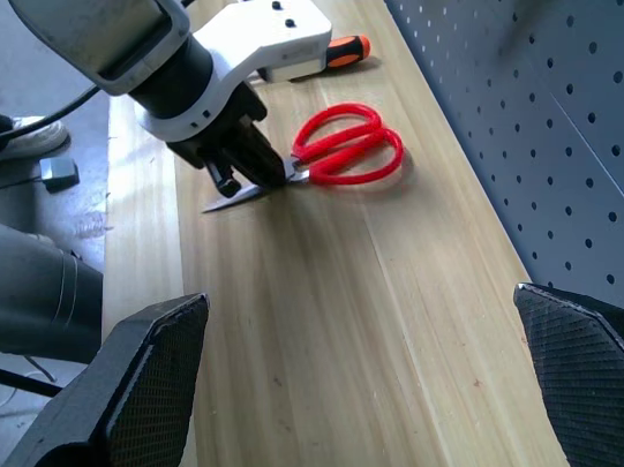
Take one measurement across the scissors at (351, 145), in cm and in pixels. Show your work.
Physical span ≈ 8.9 cm
Edges: (293, 145), (403, 145)
Span in pixels = 403 - 293 = 110 px
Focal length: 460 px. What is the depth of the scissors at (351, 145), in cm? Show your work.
Distance = focal length * physical span / span in pixels = 460 * 8.9 / 110 = 37.2 cm
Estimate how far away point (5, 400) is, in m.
0.939
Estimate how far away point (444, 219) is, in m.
0.339
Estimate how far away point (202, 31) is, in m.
0.264
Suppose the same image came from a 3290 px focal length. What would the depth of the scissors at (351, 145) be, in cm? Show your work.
Distance = focal length * physical span / span in pixels = 3290 * 8.9 / 110 = 266.2 cm
